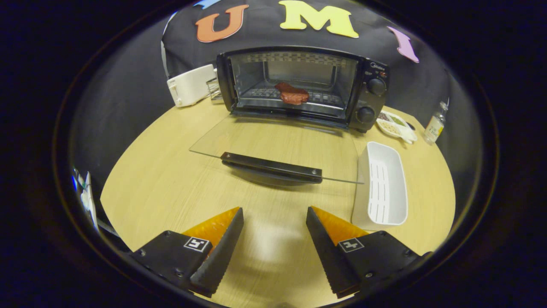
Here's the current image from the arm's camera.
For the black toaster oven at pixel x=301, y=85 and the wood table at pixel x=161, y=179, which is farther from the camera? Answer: black toaster oven
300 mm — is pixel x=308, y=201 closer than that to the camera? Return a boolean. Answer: true
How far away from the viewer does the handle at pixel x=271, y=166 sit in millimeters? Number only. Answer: 162
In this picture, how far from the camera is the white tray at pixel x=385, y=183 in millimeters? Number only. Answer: 176
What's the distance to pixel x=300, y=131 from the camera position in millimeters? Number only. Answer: 288
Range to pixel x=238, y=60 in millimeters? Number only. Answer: 231
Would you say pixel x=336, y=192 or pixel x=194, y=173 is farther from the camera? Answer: pixel x=194, y=173
